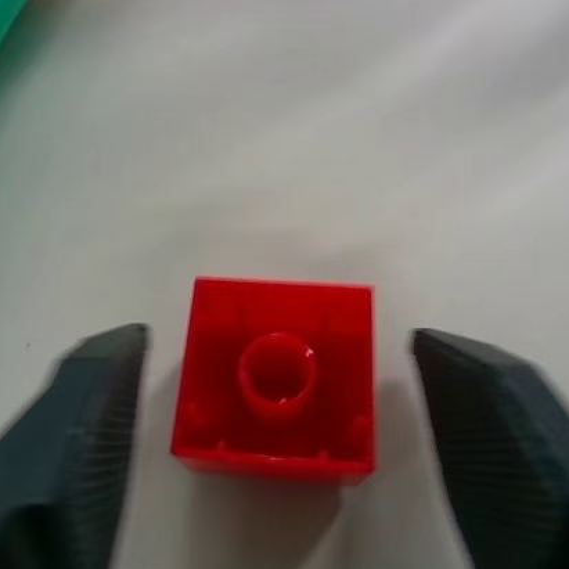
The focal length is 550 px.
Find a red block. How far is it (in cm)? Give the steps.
Location: (276, 377)
Edges: (182, 375), (373, 386)
Apparent size = √((373 - 182)² + (386 - 375)²) = 191 px
Actual size ≈ 3.4 cm
Distance = focal length × actual size / apparent size = 550 × 3.4 / 191 = 9.8 cm
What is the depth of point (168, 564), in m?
0.102
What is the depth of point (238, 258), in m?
0.127
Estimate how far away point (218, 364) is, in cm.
10.6
